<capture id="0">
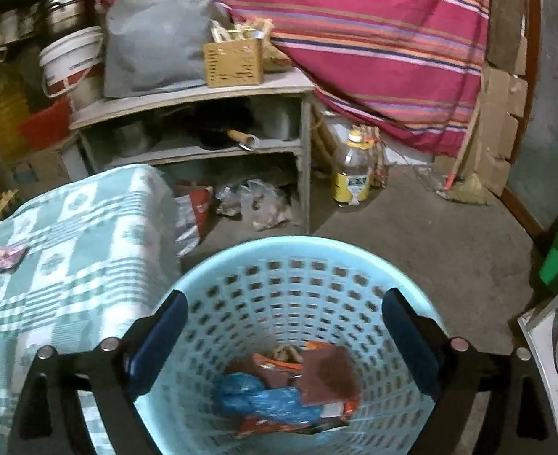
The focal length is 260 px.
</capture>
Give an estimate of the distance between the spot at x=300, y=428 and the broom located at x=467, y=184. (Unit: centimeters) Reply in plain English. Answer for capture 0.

135.6 centimetres

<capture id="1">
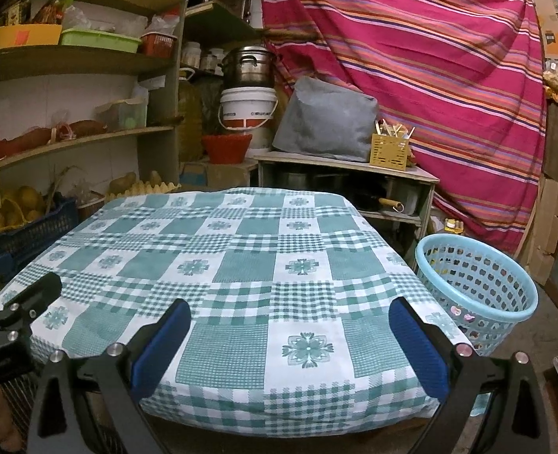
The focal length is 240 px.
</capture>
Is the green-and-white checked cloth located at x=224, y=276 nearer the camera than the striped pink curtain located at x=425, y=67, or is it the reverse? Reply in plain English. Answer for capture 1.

The green-and-white checked cloth sits closer.

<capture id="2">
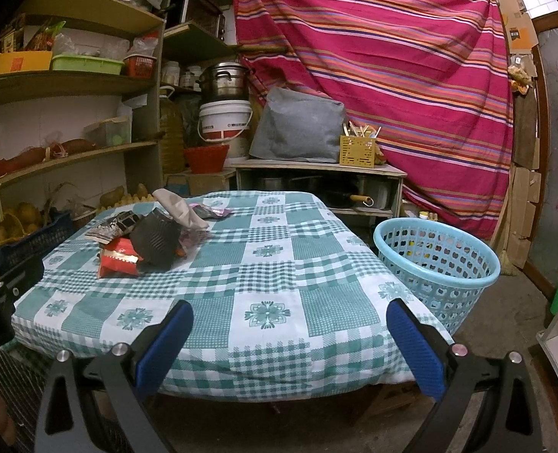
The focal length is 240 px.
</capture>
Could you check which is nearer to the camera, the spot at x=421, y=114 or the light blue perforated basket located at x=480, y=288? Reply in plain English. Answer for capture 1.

The light blue perforated basket located at x=480, y=288 is closer to the camera.

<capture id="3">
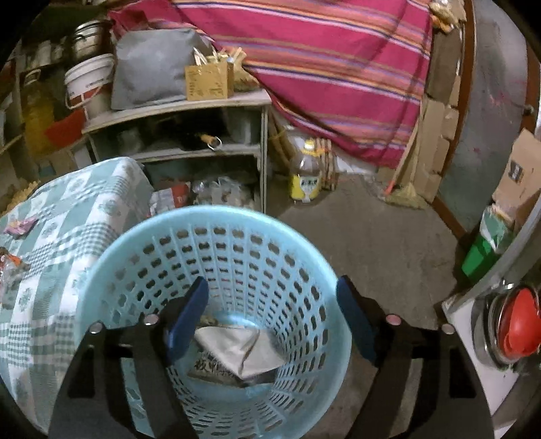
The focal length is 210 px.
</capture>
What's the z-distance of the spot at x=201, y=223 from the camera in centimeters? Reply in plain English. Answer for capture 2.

42.3 centimetres.

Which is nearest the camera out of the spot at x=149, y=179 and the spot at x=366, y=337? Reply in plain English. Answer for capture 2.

The spot at x=366, y=337 is closer to the camera.

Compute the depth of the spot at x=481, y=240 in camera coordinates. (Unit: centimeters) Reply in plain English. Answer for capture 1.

115.0 centimetres or so.

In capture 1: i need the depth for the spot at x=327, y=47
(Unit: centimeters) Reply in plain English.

Maybe 105.0 centimetres.

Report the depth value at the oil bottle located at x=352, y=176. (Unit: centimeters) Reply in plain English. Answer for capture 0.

Maybe 96.9 centimetres.

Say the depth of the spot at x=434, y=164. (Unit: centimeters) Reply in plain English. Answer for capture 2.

112.9 centimetres or so.

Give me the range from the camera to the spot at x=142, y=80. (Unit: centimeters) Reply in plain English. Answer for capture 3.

I'd say 54.8 centimetres.

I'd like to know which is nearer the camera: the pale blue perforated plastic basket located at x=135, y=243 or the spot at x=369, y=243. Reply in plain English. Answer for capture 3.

The closer one is the pale blue perforated plastic basket located at x=135, y=243.

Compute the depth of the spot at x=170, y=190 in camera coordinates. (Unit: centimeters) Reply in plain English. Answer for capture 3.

87.4 centimetres.

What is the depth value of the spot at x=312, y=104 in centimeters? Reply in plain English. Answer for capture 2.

About 97.3 centimetres from the camera.

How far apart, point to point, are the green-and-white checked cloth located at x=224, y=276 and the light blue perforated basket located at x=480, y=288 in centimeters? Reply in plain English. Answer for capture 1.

It comes to 50.4 centimetres.

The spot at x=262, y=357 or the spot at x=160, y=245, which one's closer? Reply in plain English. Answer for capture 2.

The spot at x=262, y=357, it seems.

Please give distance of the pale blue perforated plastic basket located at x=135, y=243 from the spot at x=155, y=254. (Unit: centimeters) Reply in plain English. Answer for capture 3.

Straight line: 3.3 centimetres.

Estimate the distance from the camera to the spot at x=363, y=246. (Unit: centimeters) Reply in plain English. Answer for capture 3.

Somewhere near 89.8 centimetres.

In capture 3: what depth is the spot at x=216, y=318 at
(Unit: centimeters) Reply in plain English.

Around 34.4 centimetres.

